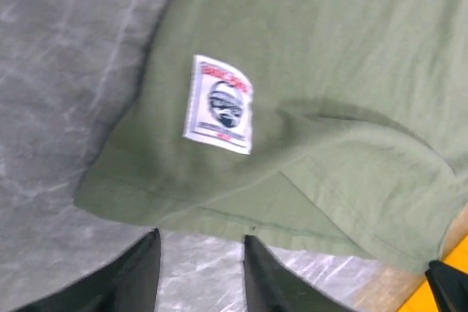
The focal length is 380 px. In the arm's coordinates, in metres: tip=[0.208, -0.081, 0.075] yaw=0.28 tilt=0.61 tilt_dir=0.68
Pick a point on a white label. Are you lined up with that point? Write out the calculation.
White label: at (219, 115)
Spot straight below the gripper: (144, 171)
Offset right in the image ≈ 0.038 m
Offset up in the image ≈ 0.024 m
Image right, in the arm's axes = (cos(yaw), sin(yaw)) = (cos(0.28), sin(0.28)) = (0.961, 0.276)
Image up, in the arm's axes = (-sin(yaw), cos(yaw)) = (-0.276, 0.961)
Move = offset right × image right + offset up × image up = 0.038 × (0.961, 0.276) + 0.024 × (-0.276, 0.961) = (0.030, 0.034) m
Goal = tip + move = (0.208, -0.081) + (0.030, 0.034) = (0.238, -0.047) m
Length of the move = √(0.030² + 0.034²) = 0.045 m
Lined up (within 0.02 m)? 0.045 ≥ 0.02, so no
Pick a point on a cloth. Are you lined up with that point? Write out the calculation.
Cloth: at (386, 68)
Spot straight below the gripper: (144, 171)
Offset right in the image ≈ 0.185 m
Offset up in the image ≈ 0.015 m
Image right, in the arm's axes = (cos(yaw), sin(yaw)) = (cos(0.28), sin(0.28)) = (0.961, 0.276)
Image up, in the arm's axes = (-sin(yaw), cos(yaw)) = (-0.276, 0.961)
Move = offset right × image right + offset up × image up = 0.185 × (0.961, 0.276) + 0.015 × (-0.276, 0.961) = (0.174, 0.065) m
Goal = tip + move = (0.208, -0.081) + (0.174, 0.065) = (0.382, -0.016) m
Length of the move = √(0.174² + 0.065²) = 0.186 m
Lined up (within 0.02 m)? 0.186 ≥ 0.02, so no
